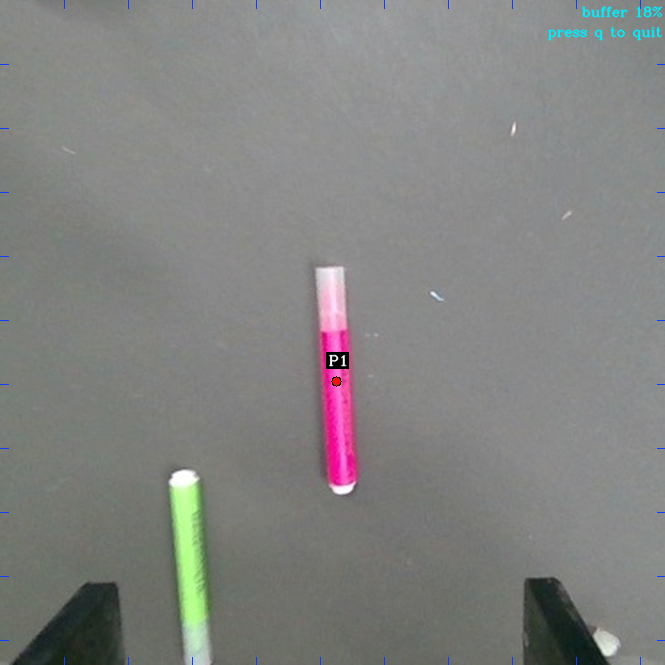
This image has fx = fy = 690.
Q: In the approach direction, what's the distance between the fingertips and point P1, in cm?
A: 23 centimeters
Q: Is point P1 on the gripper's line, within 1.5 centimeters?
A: nope
